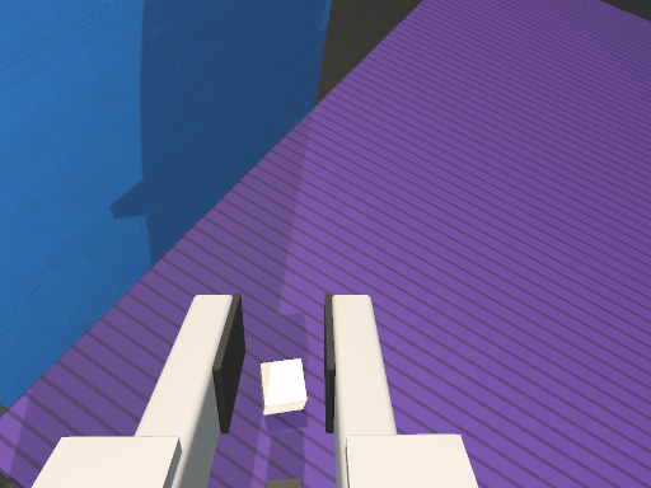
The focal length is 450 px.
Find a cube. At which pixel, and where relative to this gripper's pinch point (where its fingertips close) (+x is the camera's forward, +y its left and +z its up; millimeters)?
(282, 386), offset (229, 22, -94)

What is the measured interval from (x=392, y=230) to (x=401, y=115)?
0.207 metres

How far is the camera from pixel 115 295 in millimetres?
1052

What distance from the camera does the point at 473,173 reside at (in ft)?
1.950

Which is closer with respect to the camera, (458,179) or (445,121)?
(458,179)

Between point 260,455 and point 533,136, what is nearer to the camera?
point 260,455

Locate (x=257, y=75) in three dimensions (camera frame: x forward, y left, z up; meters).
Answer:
(1.108, 0.169, 0.418)

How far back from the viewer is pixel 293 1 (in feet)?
3.534

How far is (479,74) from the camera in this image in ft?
2.367

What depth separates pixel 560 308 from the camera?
497 millimetres

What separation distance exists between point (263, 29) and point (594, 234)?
2.702ft

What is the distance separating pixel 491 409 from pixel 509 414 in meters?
0.017

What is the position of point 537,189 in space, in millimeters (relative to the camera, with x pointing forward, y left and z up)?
(594, -282, 72)

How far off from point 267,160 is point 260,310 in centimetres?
20.3

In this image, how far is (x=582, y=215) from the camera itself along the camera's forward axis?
1.905 feet

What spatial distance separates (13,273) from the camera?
74.3 centimetres

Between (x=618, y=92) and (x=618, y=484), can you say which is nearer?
(x=618, y=484)

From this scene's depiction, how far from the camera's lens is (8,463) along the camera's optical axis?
346 mm
